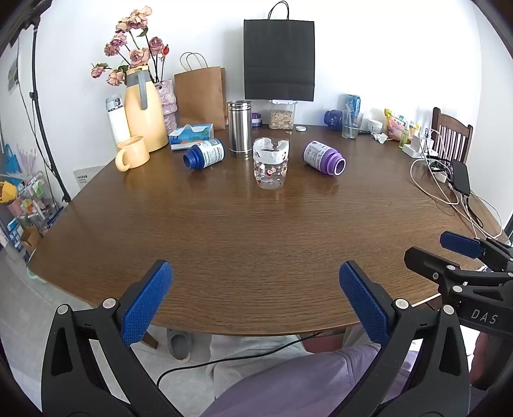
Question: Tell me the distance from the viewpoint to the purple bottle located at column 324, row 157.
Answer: Approx. 40.1 centimetres.

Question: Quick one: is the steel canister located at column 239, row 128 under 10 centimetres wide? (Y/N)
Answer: Y.

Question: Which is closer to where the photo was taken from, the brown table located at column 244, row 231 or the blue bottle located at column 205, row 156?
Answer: The brown table.

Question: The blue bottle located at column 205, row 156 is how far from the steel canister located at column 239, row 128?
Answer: Approx. 11.4 centimetres.

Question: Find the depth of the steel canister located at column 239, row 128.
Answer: Approx. 46.9 centimetres.

